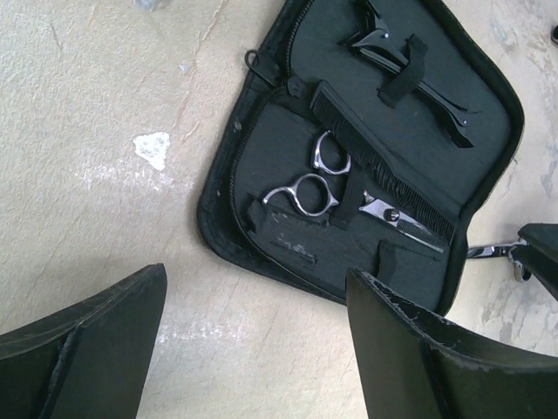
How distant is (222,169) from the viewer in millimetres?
183

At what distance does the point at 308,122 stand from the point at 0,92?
141mm

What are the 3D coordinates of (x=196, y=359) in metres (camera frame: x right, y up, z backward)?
(-0.042, -0.075, -0.187)

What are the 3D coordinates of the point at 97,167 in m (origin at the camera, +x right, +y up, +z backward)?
(-0.078, 0.018, -0.158)

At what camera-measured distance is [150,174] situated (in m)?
0.17

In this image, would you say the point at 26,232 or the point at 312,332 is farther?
the point at 312,332

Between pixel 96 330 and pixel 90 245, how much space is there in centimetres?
8.1

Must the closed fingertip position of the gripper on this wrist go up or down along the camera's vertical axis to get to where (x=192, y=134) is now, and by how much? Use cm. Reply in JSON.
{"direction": "up", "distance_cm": 6.2}

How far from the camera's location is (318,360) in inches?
9.15

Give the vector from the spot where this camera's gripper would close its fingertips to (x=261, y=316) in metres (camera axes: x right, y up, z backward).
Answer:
(0.000, -0.034, -0.060)

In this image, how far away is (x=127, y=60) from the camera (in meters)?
0.16

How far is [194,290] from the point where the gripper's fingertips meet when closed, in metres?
0.05

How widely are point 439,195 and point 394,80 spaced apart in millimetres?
98

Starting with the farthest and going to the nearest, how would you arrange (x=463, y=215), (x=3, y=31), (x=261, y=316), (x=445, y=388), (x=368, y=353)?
(x=463, y=215) > (x=261, y=316) > (x=3, y=31) > (x=368, y=353) > (x=445, y=388)

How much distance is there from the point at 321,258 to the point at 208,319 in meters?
0.07

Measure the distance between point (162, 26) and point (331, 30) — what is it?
90 millimetres

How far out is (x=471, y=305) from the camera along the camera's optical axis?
329 mm

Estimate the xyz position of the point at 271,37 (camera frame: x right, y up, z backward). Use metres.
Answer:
(-0.004, 0.088, -0.193)

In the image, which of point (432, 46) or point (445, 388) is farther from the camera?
point (432, 46)

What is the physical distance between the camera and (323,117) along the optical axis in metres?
0.21

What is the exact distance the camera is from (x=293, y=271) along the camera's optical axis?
205mm

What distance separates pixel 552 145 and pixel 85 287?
465mm

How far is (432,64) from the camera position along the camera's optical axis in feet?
0.78

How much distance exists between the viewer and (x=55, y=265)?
151 mm

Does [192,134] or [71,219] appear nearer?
[71,219]

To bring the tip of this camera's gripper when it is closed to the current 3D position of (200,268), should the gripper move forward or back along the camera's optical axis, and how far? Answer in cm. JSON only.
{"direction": "forward", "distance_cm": 3.9}

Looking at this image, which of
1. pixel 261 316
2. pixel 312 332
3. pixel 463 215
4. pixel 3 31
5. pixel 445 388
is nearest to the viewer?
pixel 445 388
